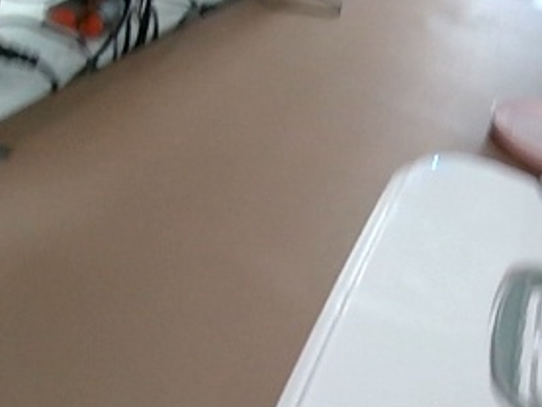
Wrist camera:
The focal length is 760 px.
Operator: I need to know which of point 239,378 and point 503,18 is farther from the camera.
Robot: point 503,18
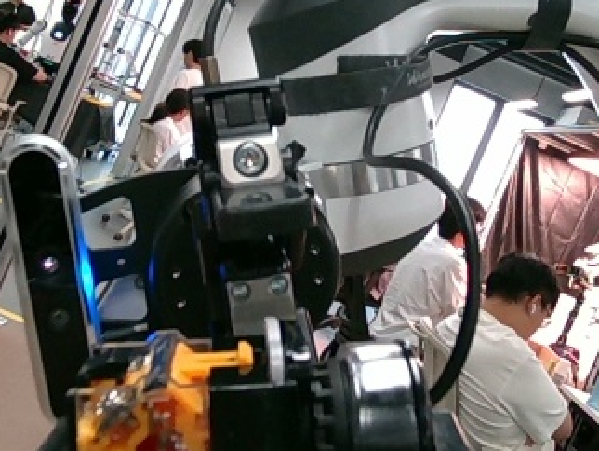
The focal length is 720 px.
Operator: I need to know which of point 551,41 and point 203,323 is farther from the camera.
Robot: point 551,41
